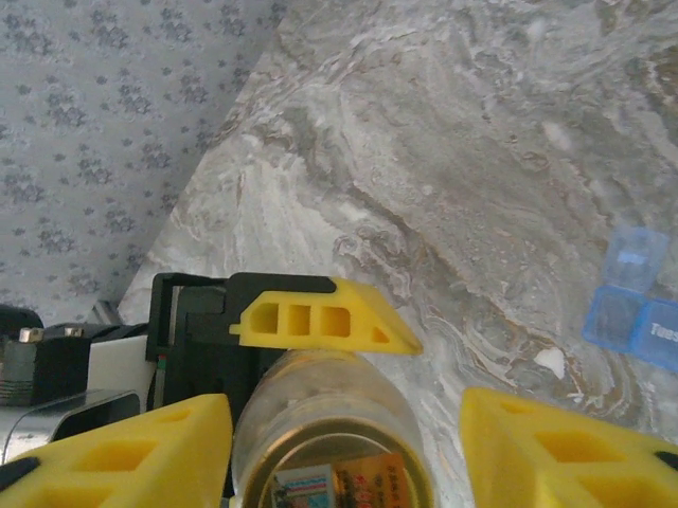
How far away does the bench near [476, 138] sit from the point where this was shot (centimetres)? Number only. Answer: 37.4
Out of the point at [636, 273] and the point at [389, 318], which is closer in? Answer: point at [389, 318]
The point at [339, 432] and the blue pill box near [637, 306]: which is further from the camera? Answer: blue pill box near [637, 306]
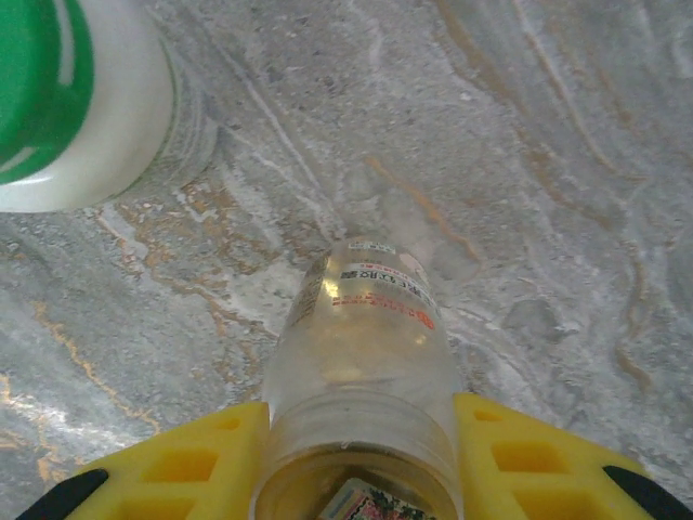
How far away does the point at [472, 161] sit from the point where this was shot (centimetres)? Number only. Answer: 17.1
Out of the point at [288, 92] and the point at [210, 423], which is closer in? Answer: point at [210, 423]
The point at [395, 226] and the point at [326, 394]: which is further from the camera? Answer: point at [395, 226]
